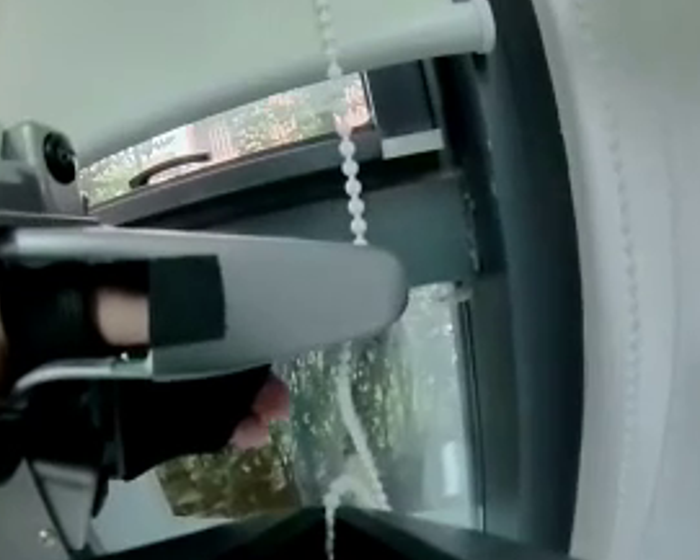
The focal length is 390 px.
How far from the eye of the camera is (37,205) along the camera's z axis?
0.300 feet

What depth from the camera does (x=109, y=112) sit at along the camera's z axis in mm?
173

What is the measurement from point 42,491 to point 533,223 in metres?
0.206

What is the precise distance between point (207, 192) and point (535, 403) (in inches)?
8.32

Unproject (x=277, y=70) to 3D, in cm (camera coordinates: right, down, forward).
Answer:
(-3.1, -9.2, 16.1)

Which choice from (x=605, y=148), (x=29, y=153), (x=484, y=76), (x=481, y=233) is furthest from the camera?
(x=481, y=233)

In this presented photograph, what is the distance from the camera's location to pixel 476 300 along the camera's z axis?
0.246 m

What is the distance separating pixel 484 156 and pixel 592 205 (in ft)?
0.165

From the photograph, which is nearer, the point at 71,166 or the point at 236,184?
the point at 71,166

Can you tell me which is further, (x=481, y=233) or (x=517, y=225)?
(x=481, y=233)

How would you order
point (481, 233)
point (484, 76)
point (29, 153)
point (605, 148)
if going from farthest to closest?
point (481, 233) > point (484, 76) > point (605, 148) > point (29, 153)

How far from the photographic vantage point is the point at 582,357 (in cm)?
17.2

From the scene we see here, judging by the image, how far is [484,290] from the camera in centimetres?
21.8

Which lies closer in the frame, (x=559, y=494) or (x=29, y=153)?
(x=29, y=153)

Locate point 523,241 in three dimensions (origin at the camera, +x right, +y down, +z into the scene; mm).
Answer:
(77, -18, 166)

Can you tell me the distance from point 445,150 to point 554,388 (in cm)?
13.6

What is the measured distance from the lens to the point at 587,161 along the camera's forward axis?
0.467 ft

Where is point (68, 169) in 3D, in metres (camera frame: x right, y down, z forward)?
(-0.097, -0.040, 0.116)

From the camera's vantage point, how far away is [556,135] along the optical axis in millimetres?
157

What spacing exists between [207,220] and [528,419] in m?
0.213

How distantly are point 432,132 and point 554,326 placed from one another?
113mm

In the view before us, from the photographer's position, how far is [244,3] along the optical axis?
0.524 feet

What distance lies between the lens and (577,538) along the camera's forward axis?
186 mm
